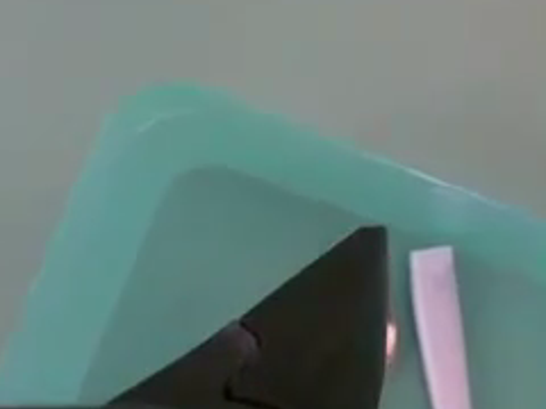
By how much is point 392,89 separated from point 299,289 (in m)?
0.185

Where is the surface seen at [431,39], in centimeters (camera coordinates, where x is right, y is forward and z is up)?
(5.7, 26.0, 6.0)

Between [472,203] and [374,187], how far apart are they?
0.035 meters

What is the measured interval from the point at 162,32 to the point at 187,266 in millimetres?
79

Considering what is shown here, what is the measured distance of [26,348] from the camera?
0.816 feet

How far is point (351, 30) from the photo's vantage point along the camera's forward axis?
260 mm

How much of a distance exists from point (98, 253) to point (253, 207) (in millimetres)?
49

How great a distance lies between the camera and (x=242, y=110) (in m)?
0.256

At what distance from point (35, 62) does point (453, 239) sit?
151 millimetres

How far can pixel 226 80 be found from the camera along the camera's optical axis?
0.844 feet

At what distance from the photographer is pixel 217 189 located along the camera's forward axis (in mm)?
254

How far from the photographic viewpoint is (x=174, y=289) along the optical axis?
0.822 feet

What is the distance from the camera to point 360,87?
0.258m

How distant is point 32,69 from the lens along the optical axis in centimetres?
25.7

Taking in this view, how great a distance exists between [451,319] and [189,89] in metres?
0.117

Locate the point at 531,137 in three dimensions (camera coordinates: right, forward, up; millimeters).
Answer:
(94, 258, 24)

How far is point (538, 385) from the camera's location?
0.819 feet

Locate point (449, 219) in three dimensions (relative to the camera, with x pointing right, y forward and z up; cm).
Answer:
(6.2, 25.4, -0.6)
